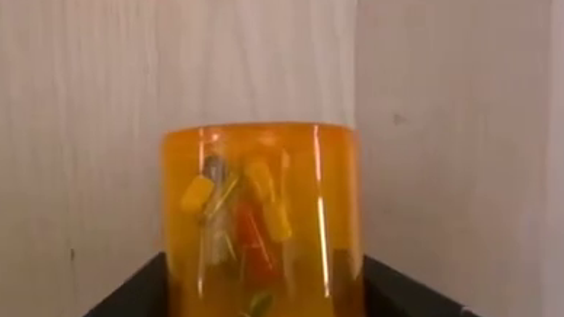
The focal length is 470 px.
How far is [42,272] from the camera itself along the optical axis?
10.2 centimetres

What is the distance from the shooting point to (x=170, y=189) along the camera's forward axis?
86mm

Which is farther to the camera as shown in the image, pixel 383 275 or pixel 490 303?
pixel 490 303

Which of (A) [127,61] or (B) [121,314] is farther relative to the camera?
(A) [127,61]

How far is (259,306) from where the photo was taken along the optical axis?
0.258 feet

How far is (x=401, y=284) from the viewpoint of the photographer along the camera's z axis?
91 mm

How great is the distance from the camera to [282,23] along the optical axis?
0.112m

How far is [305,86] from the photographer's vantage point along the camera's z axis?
11.3 cm

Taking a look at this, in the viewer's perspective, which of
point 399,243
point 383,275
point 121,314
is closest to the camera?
point 121,314

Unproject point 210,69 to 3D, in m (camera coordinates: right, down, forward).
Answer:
(-0.017, -0.021, 0.109)

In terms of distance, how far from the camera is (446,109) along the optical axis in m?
0.118

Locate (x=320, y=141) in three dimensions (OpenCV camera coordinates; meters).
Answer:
(0.007, -0.003, 0.088)

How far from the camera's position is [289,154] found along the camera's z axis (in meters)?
0.085

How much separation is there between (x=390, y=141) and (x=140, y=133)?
0.193 feet

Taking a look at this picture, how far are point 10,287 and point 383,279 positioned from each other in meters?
0.083

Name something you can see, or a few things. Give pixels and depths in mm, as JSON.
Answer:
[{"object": "orange translucent bottle", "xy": [259, 269], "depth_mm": 80}]

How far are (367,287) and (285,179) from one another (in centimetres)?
2.6

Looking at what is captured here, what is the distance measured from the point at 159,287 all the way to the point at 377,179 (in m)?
0.058
